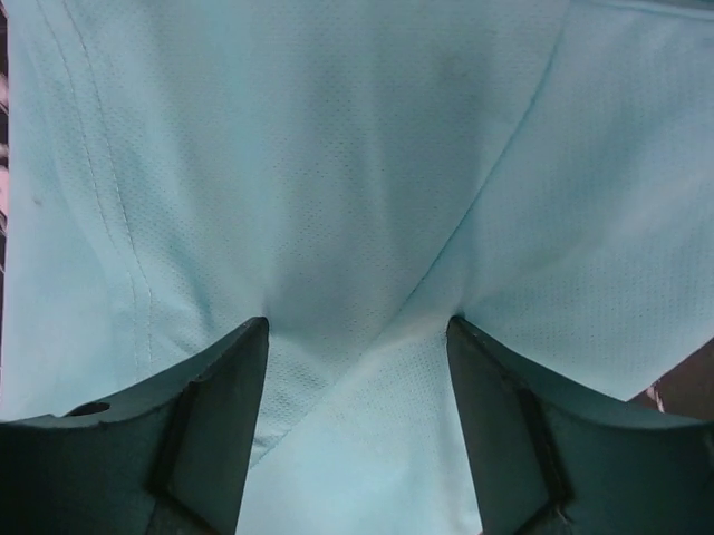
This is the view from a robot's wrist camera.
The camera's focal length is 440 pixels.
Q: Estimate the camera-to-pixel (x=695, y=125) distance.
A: About 109 millimetres from the camera.
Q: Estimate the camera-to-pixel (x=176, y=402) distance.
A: About 80 millimetres from the camera.
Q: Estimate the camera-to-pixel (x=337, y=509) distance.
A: About 190 millimetres from the camera.
